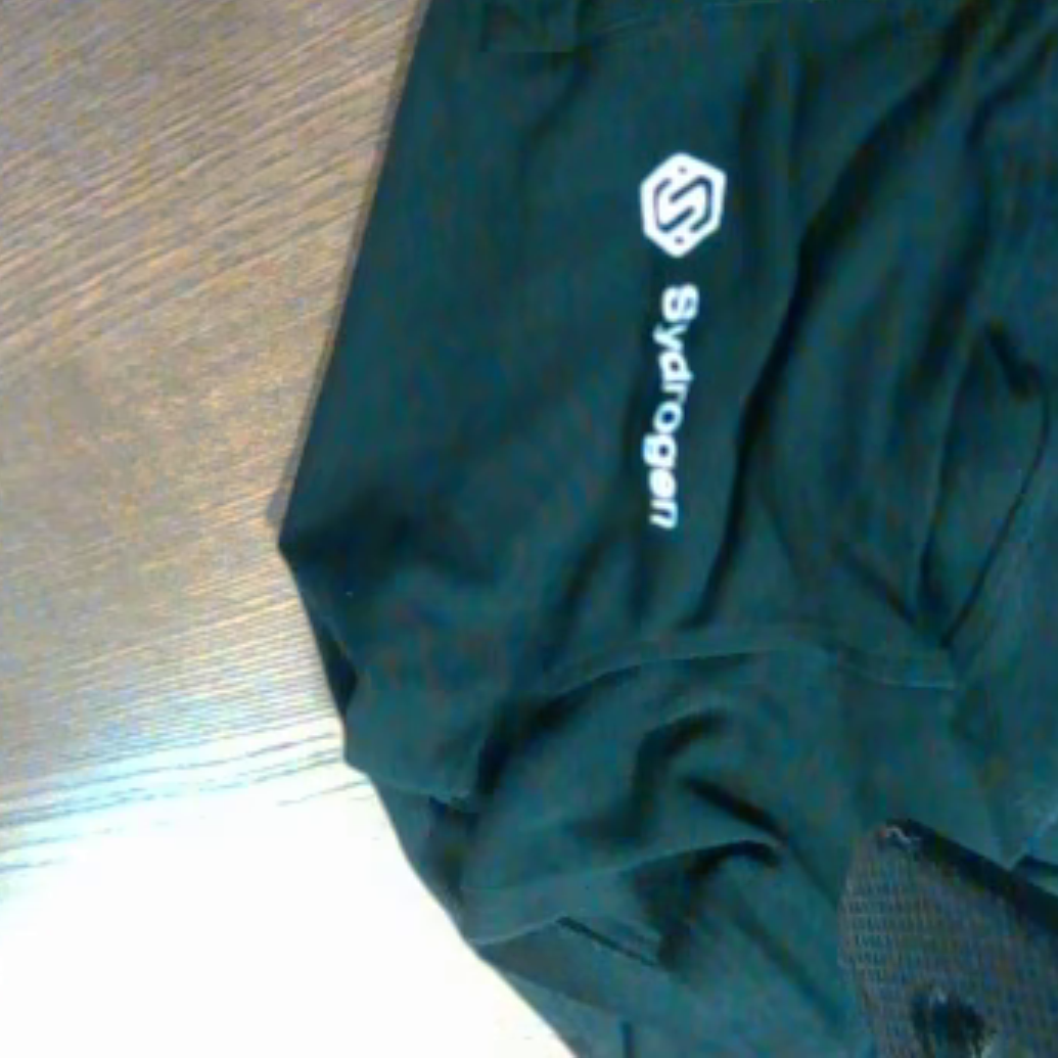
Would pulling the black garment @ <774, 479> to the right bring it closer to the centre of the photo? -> No.
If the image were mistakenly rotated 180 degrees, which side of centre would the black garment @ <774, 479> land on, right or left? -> Left.
